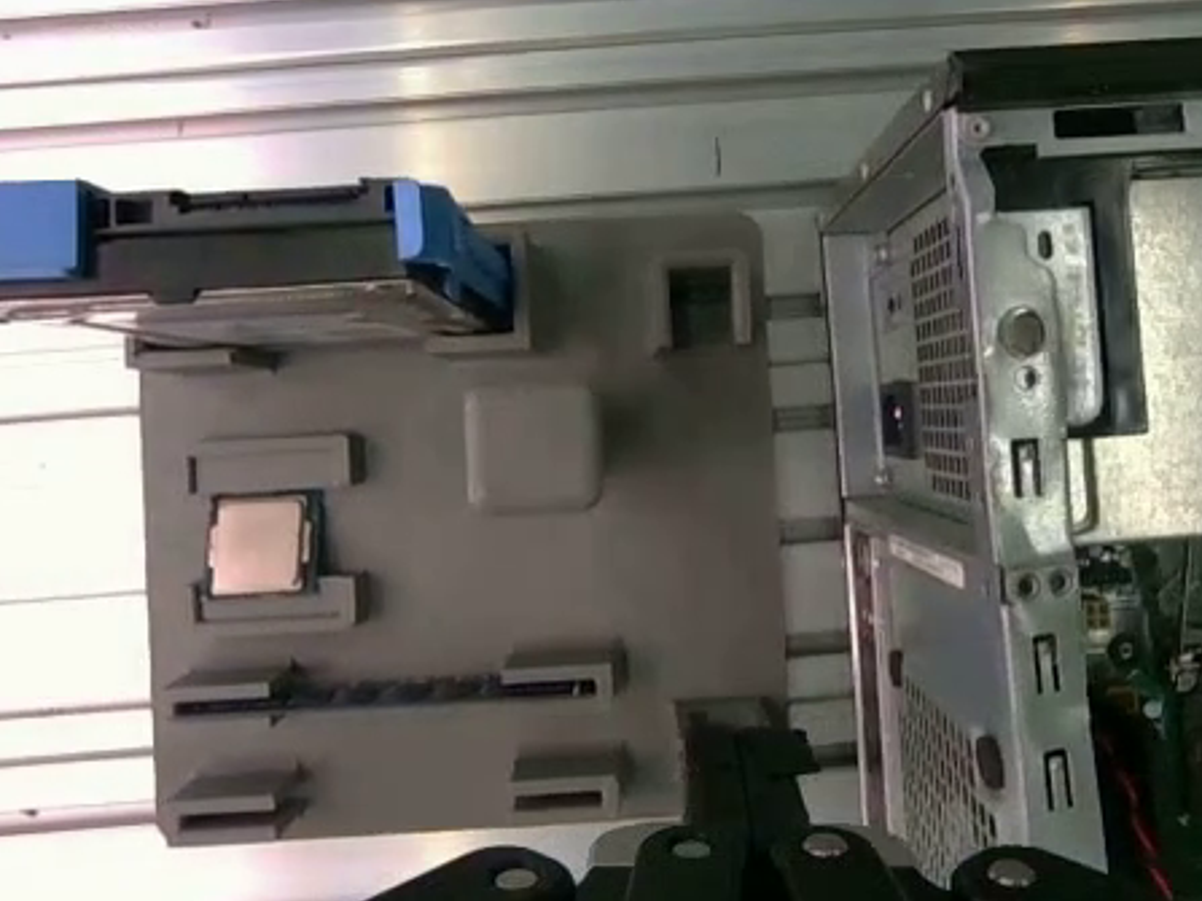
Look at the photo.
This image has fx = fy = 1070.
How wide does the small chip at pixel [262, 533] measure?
0.034 m.

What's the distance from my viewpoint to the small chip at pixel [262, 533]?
0.356 m.

